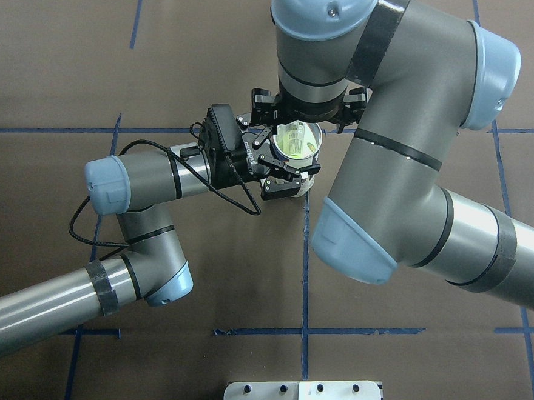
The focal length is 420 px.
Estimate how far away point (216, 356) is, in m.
0.739
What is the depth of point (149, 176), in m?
0.558
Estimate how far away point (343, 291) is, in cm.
78.3
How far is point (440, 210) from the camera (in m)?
0.334
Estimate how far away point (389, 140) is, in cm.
31.6
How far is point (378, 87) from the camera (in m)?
0.334
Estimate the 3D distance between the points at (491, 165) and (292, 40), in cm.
65.7
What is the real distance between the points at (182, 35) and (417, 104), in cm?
82.1
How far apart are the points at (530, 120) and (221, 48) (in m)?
0.700
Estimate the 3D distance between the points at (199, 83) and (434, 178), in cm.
72.8
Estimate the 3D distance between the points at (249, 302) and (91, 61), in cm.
64.9
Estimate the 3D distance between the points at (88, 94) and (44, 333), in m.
0.556
